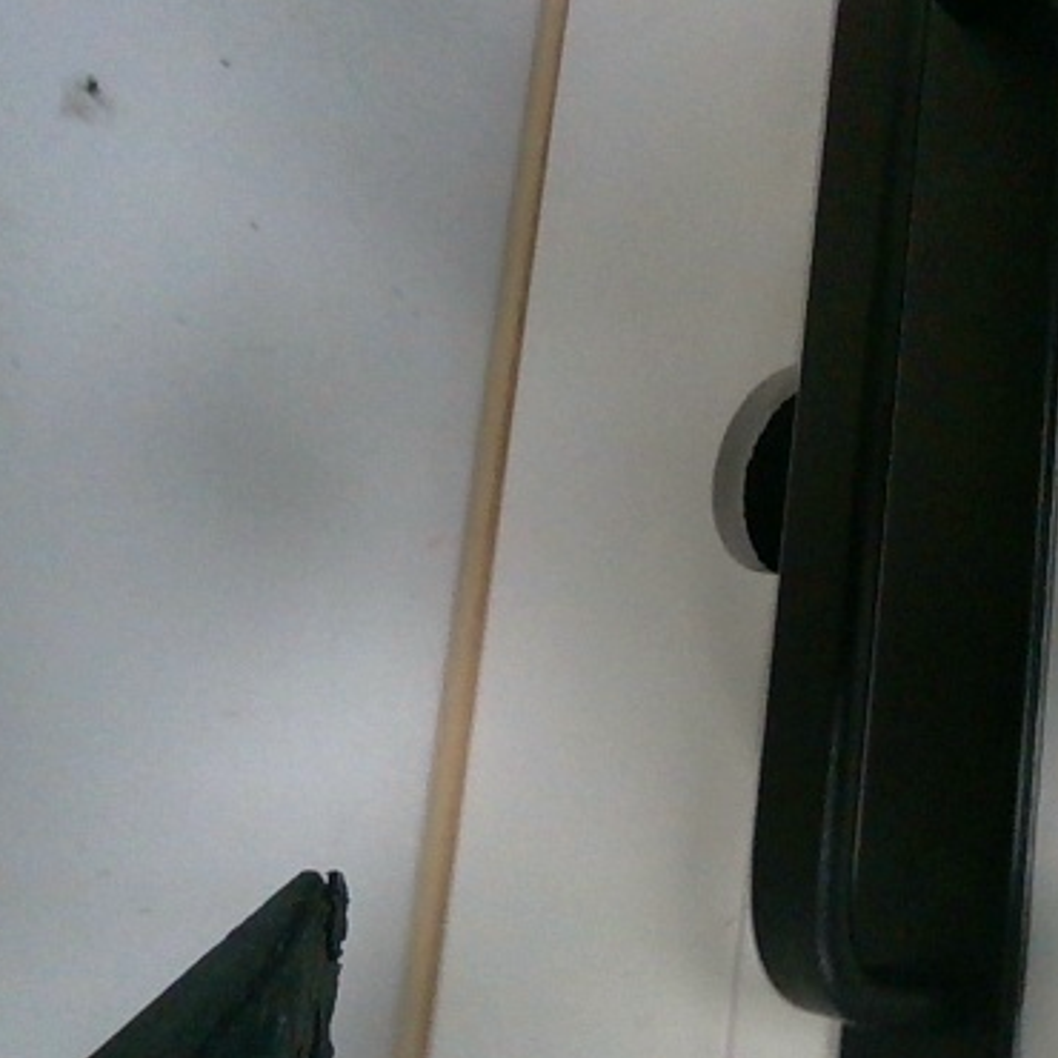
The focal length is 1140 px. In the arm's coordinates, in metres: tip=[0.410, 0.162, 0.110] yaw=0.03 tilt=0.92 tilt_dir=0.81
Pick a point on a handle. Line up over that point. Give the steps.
Handle: at (853, 830)
Going straight down, the gripper lands at: (63, 757)
Gap right in the image ~ 0.042 m
Gap up in the image ~ -0.001 m
Image right, in the arm's axes = (cos(yaw), sin(yaw)) = (cos(0.03), sin(0.03)) = (1.000, 0.030)
Image up, in the arm's axes = (-sin(yaw), cos(yaw)) = (-0.030, 1.000)
Move = gap right * image right + gap up * image up = 0.042 * (1.000, 0.030) + (-0.001) * (-0.030, 1.000) = (0.042, 0.000) m
Goal = tip + move = (0.410, 0.162) + (0.042, 0.000) = (0.452, 0.162) m
Length of the move = sqrt(0.042**2 + 0.000**2) = 0.042 m
Already lined up (within 0.02 m)? 0.042 >= 0.02, so no
